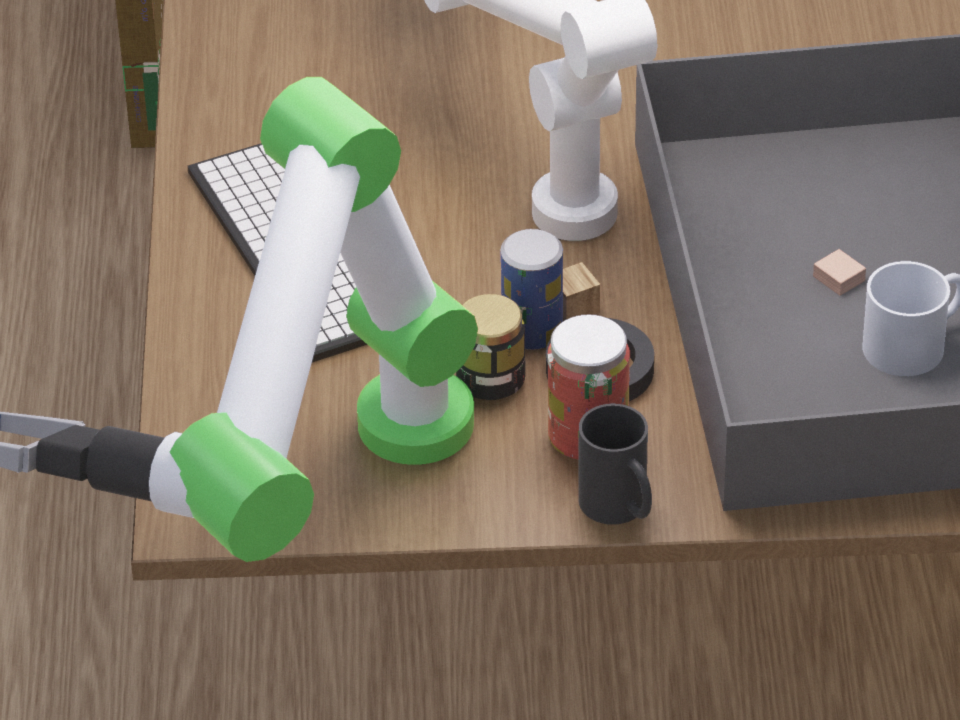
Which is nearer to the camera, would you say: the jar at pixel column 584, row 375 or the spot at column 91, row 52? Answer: The jar at pixel column 584, row 375 is closer.
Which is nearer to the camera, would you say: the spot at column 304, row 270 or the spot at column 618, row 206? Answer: The spot at column 304, row 270 is closer.
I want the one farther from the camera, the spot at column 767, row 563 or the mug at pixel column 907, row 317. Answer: The spot at column 767, row 563 is more distant.
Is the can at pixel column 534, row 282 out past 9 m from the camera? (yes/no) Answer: no
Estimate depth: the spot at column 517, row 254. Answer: Somewhere near 3.68 m.
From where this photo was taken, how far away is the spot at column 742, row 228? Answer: About 3.89 m.
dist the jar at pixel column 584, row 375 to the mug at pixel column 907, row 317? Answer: About 0.36 m apart.
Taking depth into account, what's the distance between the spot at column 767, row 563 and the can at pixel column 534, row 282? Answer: I get 0.84 m.
